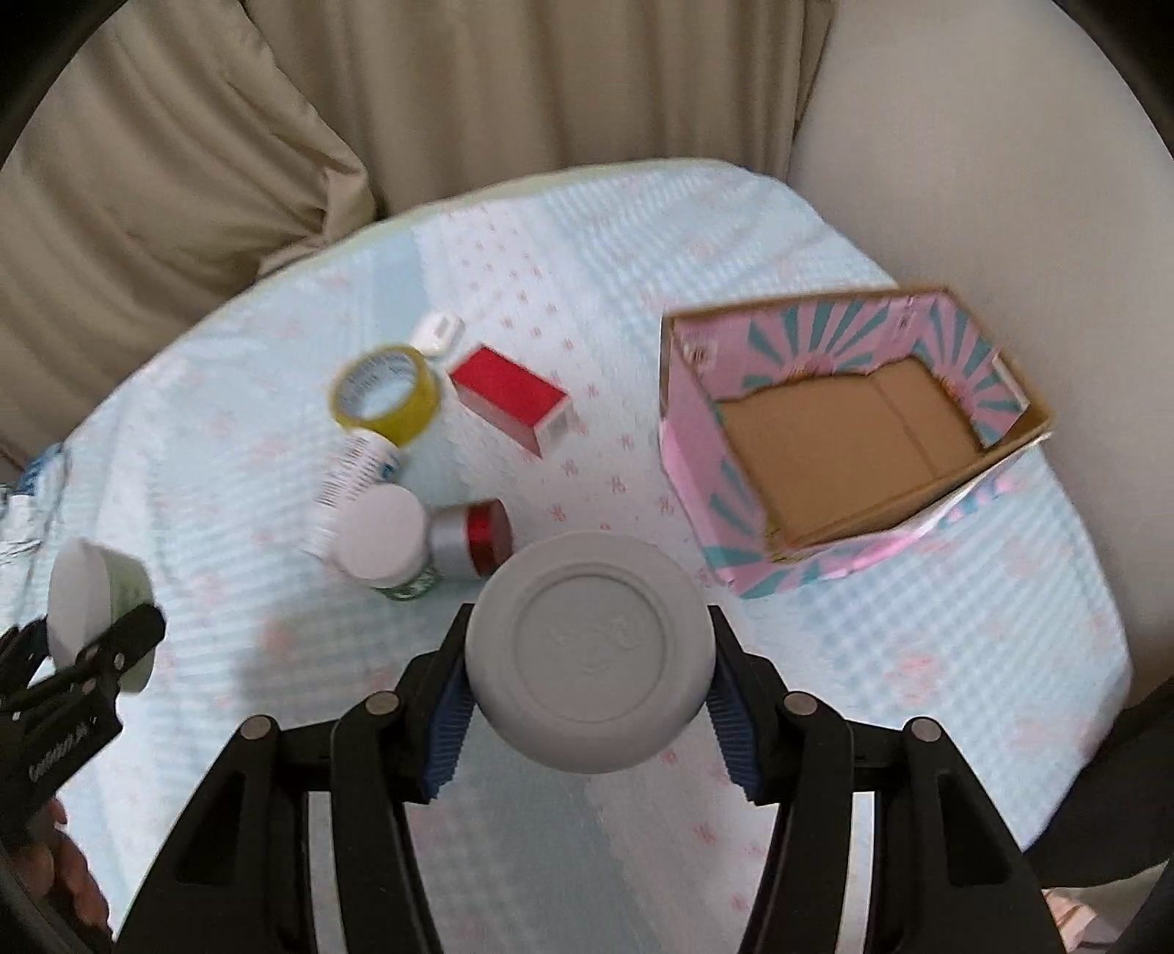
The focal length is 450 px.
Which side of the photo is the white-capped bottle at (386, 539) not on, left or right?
right

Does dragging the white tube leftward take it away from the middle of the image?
yes

